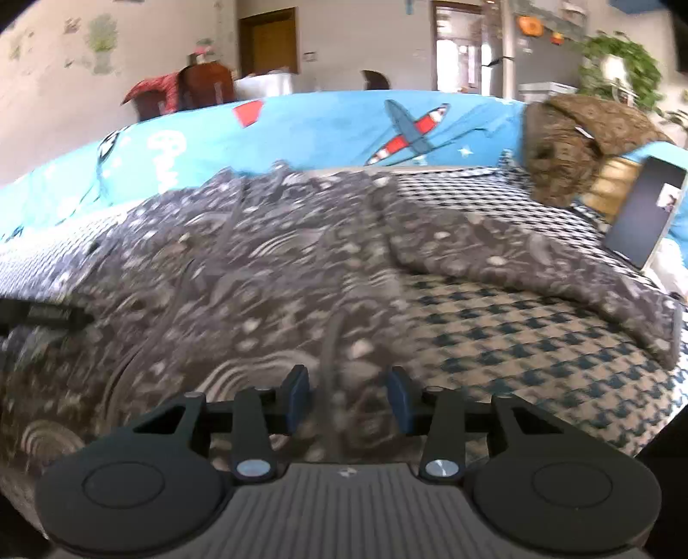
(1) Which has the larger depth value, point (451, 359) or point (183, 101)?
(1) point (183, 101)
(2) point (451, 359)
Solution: (1)
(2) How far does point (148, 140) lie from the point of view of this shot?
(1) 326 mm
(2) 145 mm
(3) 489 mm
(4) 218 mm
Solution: (3)
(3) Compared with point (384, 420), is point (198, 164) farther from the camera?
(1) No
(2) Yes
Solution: (2)
